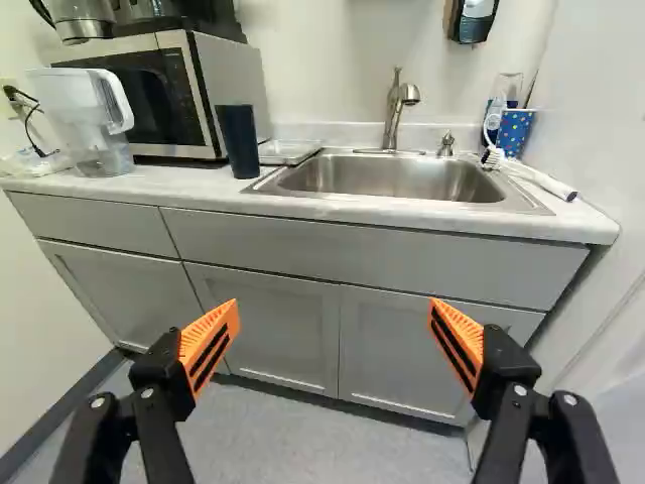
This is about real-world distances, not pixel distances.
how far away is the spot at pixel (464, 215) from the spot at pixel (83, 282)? about 115.7cm
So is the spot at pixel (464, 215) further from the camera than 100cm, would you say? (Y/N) N
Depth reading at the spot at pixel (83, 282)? about 79.6cm
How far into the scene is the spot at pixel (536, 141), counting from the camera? about 63.9cm
